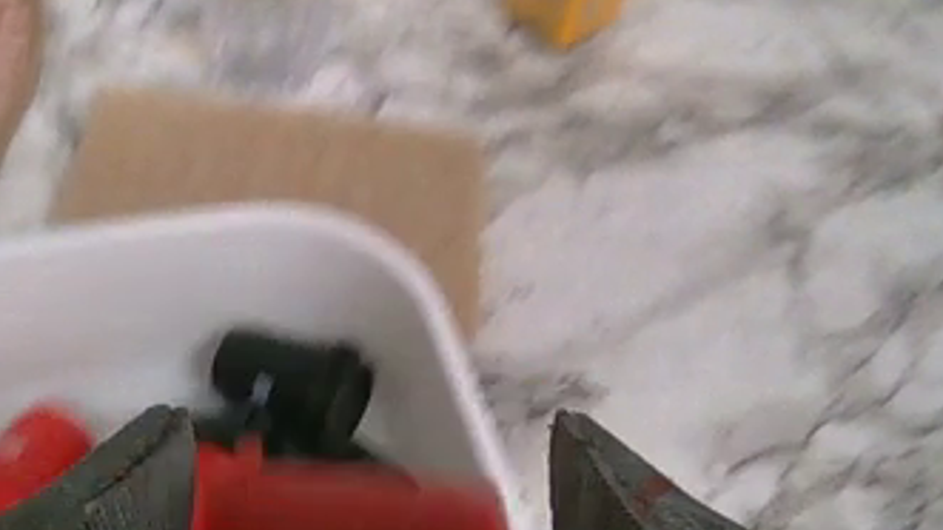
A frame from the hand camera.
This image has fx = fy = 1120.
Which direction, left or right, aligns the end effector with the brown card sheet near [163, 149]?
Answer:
left
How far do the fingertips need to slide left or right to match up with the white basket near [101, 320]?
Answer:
8 centimeters left
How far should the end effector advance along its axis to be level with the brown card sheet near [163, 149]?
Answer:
22 centimeters
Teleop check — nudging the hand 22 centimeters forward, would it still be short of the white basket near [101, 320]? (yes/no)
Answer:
no
